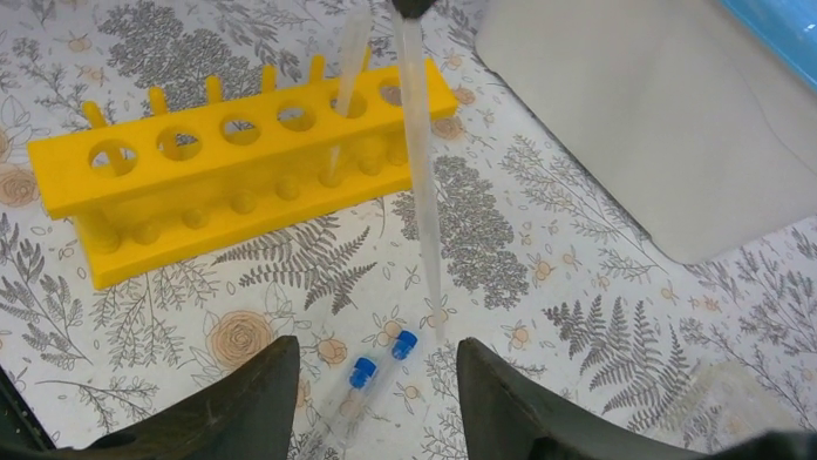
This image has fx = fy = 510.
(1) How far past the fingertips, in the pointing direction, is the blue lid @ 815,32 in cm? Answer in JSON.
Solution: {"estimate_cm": 18.2}
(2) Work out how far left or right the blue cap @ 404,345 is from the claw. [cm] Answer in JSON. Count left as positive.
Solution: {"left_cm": -1.7}
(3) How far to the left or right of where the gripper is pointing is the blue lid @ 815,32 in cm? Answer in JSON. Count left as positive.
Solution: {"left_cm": -22.2}
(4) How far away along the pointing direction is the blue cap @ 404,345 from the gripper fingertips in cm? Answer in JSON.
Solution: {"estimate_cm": 10.1}
